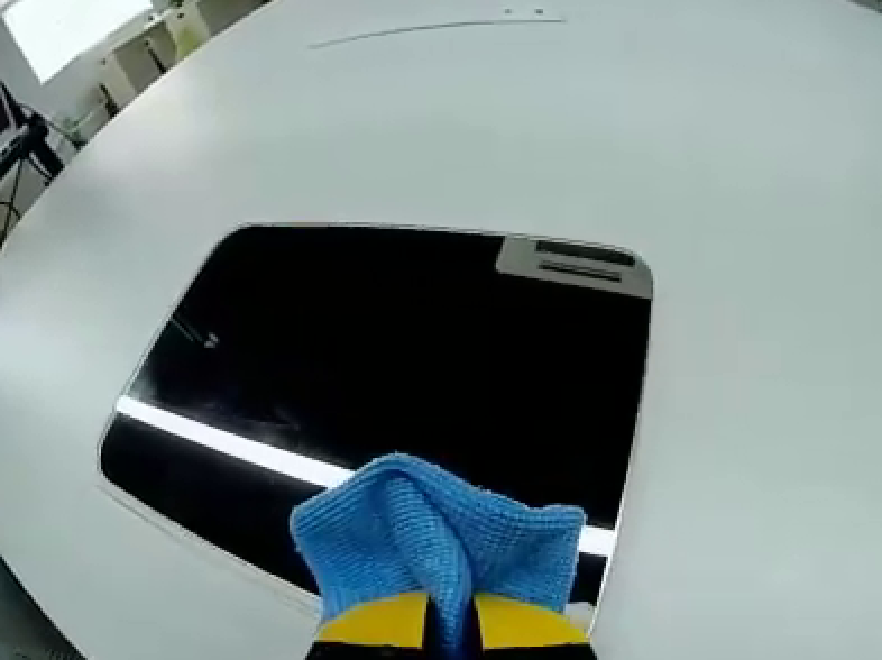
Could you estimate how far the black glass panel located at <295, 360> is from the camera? Maybe 188 mm.
